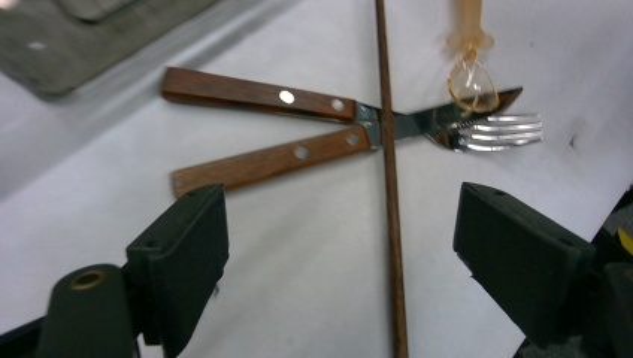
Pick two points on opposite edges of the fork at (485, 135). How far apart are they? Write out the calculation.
Physical size ≈ 1.8 cm
Edges: (484, 120), (486, 150)
Apparent size = √((486 − 484)² + (150 − 120)²) = 30 px
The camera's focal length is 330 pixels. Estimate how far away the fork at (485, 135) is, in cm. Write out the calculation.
Distance from the camera = focal length × physical size / apparent size = 330 × 1.8 / 30 = 19.8 cm
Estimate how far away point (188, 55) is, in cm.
17.1
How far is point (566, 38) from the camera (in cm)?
22.7
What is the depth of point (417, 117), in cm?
18.2
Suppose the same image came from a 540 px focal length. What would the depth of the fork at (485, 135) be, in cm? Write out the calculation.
Distance from the camera = focal length × physical size / apparent size = 540 × 1.8 / 30 = 32.4 cm
